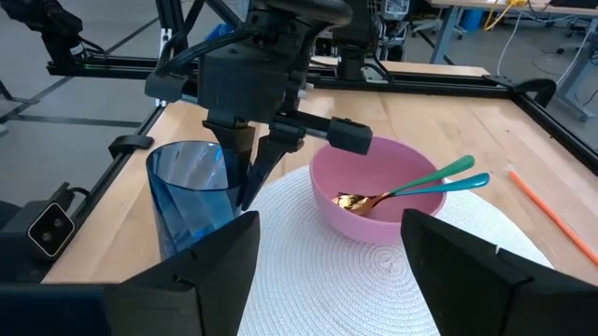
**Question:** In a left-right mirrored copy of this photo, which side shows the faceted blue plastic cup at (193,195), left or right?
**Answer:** right

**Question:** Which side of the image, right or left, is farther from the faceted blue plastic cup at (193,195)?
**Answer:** right

